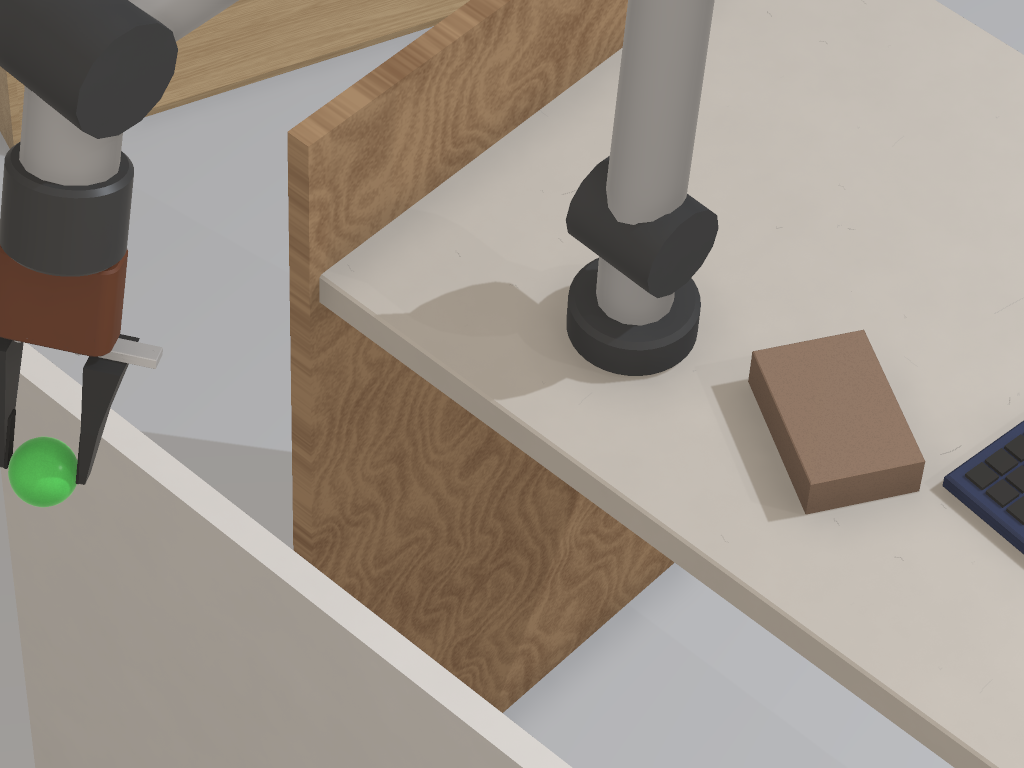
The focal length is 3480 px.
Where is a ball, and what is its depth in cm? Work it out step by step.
Position in the image: (43, 471)
Edge pixels: (42, 437), (42, 506)
Size in pixels = 506 - 437 = 69 px
Physical size ~ 3.9 cm
Distance from the camera = focal length * physical size / size in pixels = 3480 * 3.9 / 69 = 196.7 cm
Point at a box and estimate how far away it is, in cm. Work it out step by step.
Position in the image: (835, 422)
Edge pixels: (776, 446), (894, 395)
Size in pixels = sqrt((894 - 776)**2 + (446 - 395)**2) = 129 px
Physical size ~ 8.7 cm
Distance from the camera = focal length * physical size / size in pixels = 3480 * 8.7 / 129 = 234.7 cm
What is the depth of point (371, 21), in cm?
370.5
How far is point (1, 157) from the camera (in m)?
3.57
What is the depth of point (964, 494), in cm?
231.9
